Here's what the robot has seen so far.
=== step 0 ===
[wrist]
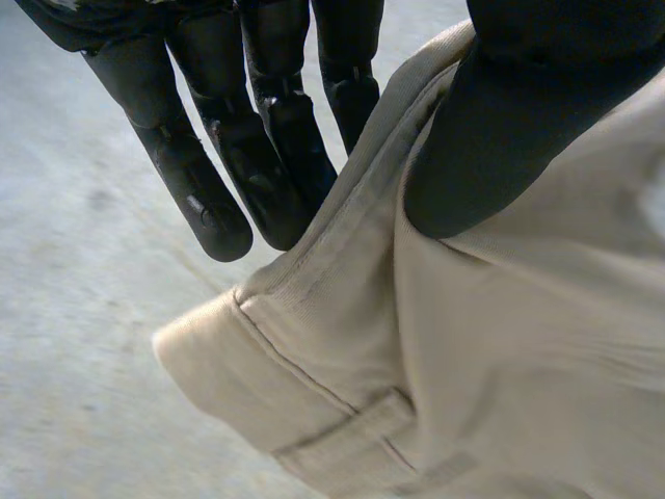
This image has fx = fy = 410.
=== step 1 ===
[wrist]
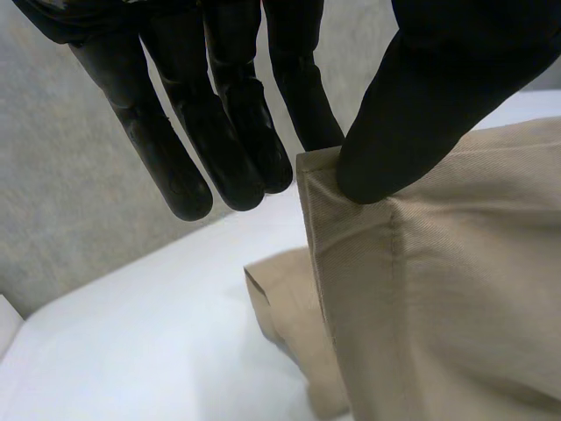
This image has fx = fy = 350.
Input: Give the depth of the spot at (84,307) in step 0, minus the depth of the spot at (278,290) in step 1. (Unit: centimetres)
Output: 27.8 cm.
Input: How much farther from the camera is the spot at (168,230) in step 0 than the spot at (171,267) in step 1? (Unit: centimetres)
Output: 13.7 cm.
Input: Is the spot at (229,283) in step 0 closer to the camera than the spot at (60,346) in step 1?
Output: No.
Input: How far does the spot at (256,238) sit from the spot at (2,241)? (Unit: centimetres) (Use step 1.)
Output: About 47.4 cm.
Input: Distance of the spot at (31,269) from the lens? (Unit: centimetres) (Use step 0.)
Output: About 73.1 cm.
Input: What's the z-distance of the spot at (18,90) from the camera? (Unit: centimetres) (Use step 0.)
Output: About 91.5 cm.
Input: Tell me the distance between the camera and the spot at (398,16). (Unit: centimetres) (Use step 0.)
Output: About 103.5 cm.
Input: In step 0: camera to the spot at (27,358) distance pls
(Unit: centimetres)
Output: About 66.4 cm.
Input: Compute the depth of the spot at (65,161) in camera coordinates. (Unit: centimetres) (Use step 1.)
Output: About 63.6 cm.
